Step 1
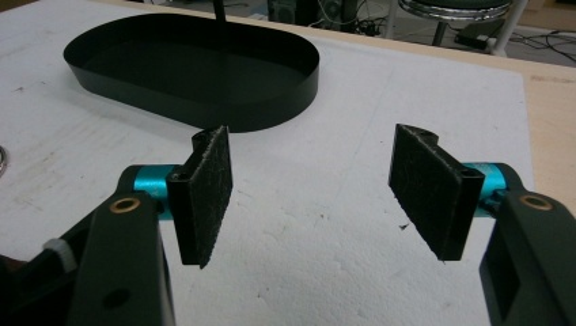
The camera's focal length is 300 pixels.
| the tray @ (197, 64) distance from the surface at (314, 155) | 21 cm |
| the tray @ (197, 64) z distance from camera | 35 cm |
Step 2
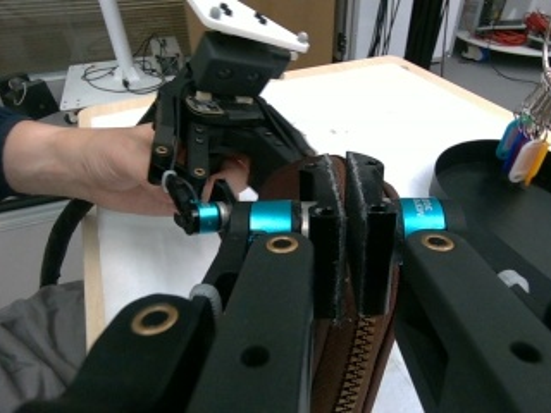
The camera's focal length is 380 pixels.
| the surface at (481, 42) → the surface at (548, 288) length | 308 cm |
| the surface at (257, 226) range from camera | 9 cm |
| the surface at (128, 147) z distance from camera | 26 cm |
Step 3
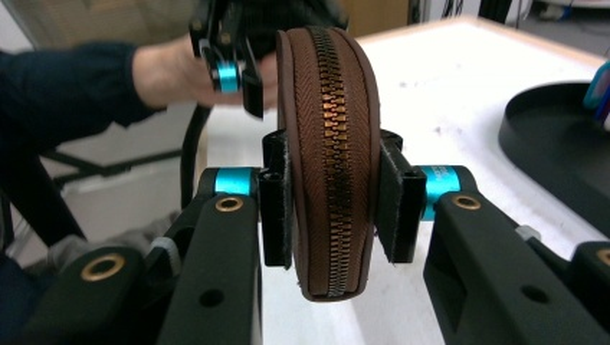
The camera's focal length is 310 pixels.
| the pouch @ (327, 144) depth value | 9 cm |
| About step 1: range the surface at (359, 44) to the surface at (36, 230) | 37 cm |
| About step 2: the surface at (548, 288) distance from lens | 24 cm |
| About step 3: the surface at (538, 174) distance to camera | 26 cm |
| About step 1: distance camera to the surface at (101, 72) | 34 cm |
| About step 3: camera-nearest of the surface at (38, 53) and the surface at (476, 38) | the surface at (38, 53) |
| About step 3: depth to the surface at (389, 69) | 48 cm |
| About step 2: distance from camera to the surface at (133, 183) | 28 cm |
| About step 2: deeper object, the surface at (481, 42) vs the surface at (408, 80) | the surface at (481, 42) |
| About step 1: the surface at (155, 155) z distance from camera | 24 cm |
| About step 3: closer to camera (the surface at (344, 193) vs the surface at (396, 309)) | the surface at (344, 193) |
